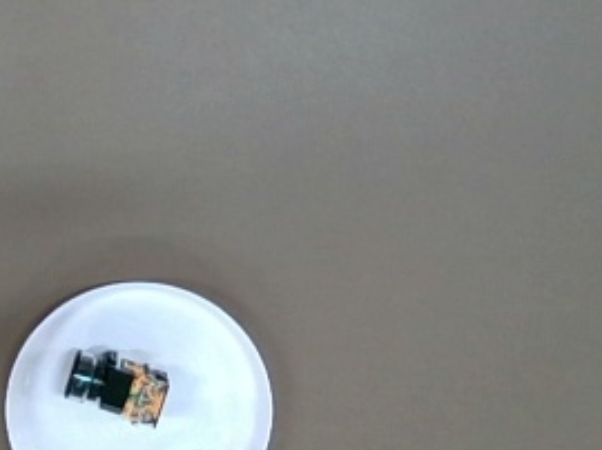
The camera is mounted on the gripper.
Input: Range to point x=498, y=370? (in inches) Round it. Reply in plain English.
Output: 25 inches from the camera.
Input: distance from point x=480, y=379 to point x=478, y=275? (in inches) Round it. Reply in plain English.
Output: Close to 3 inches.
Input: So how far away from us is point x=90, y=16 in this picture? (in inches) Round it. Reply in plain English.
Output: 22 inches from the camera.
Input: Not the pixel distance, the real one: how far is point x=90, y=16 from point x=293, y=43? (in inches) Round it. Reply in plain English.
Output: 5 inches or so.
Input: distance camera point x=480, y=379
(in inches) Round it. Reply in plain English.
Output: Its depth is about 25 inches.
Input: Estimate how far from the lens point x=478, y=275 is. (in inches) Round it. Reply in plain English.
Output: Its depth is about 25 inches.
